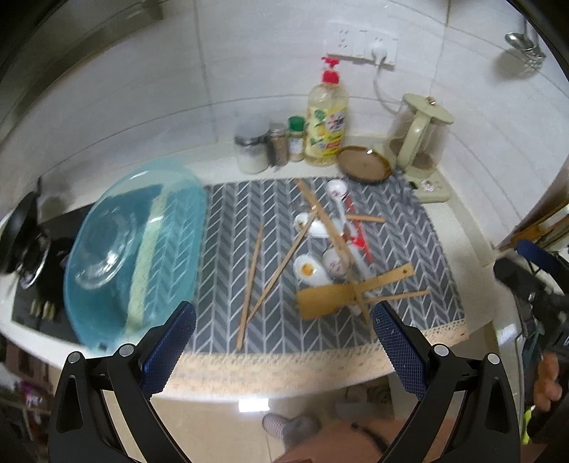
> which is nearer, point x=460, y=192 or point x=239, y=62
point x=239, y=62
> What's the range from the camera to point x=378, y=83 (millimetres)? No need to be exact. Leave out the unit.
411
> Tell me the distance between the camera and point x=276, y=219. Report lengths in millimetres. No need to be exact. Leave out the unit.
428
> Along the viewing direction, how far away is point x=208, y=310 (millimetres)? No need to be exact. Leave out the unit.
329
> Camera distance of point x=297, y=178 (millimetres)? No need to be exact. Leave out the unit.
483
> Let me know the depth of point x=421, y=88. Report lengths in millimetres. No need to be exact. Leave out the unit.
405
